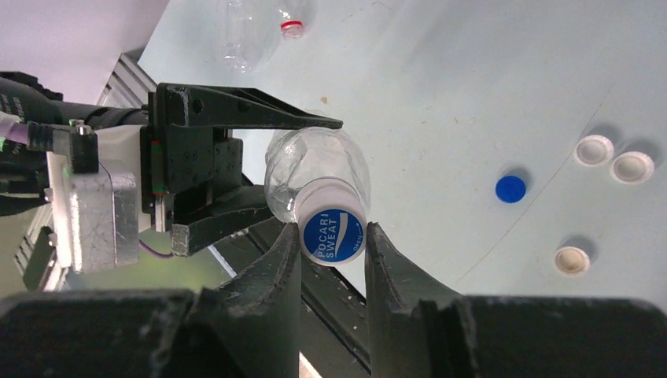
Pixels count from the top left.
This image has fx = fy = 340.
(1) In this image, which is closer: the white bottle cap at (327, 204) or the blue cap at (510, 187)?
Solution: the white bottle cap
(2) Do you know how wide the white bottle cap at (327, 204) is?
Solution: around 2.7cm
